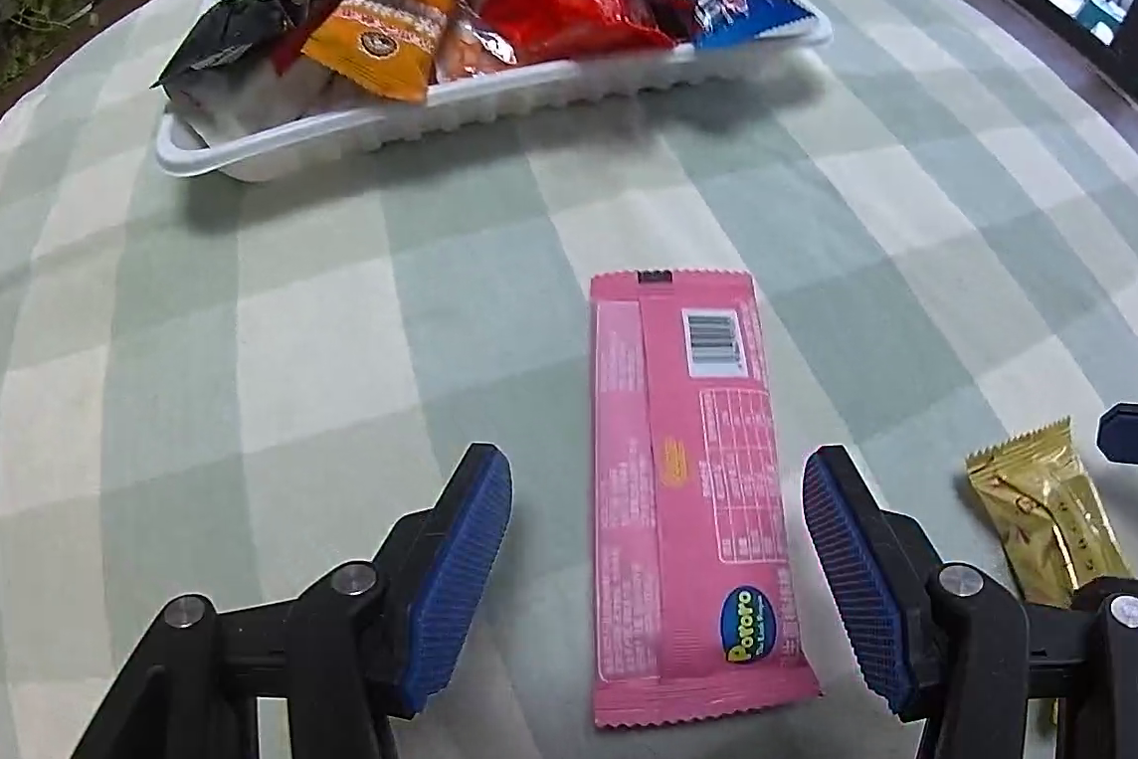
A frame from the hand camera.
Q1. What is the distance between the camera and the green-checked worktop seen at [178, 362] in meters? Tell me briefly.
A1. Roughly 0.154m.

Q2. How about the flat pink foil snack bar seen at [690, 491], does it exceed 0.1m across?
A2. no

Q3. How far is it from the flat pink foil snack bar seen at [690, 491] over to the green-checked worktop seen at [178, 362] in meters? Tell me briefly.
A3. Roughly 0.165m.

